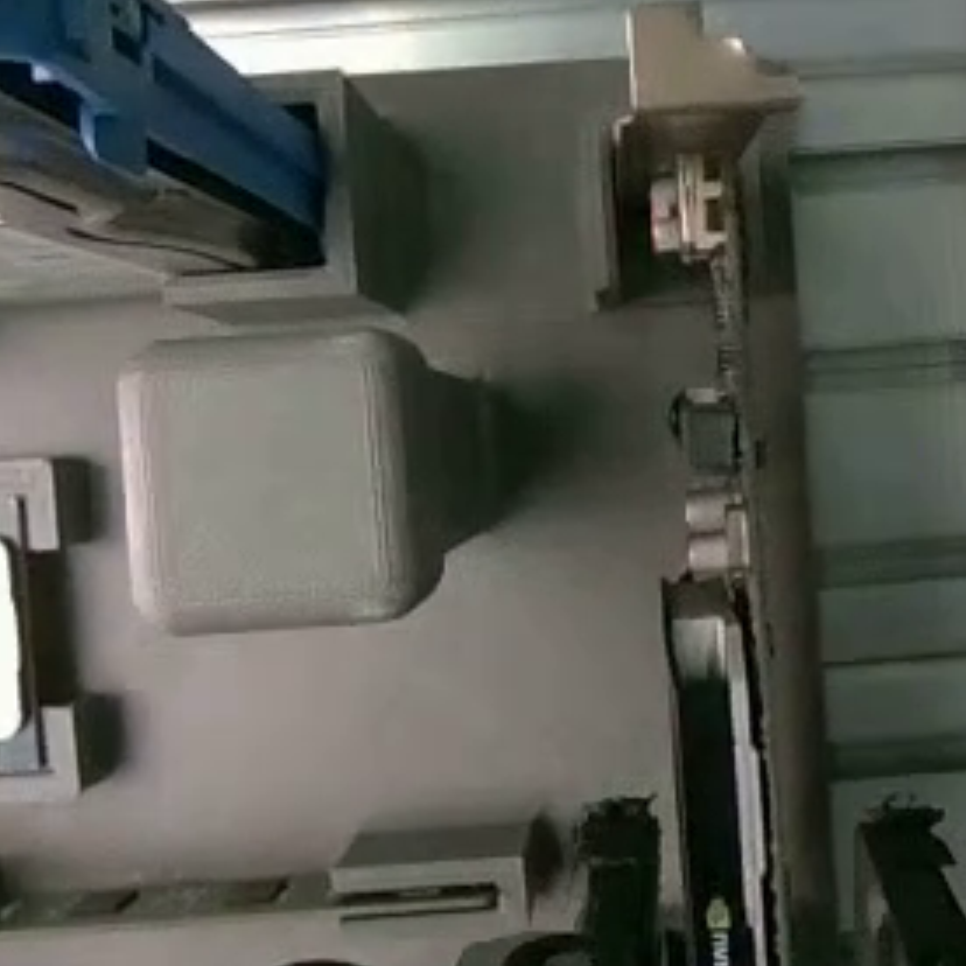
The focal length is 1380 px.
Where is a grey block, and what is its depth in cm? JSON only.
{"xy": [309, 470], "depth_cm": 13.1}
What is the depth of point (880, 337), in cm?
27.9
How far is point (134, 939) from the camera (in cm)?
27.1
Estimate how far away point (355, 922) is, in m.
0.250
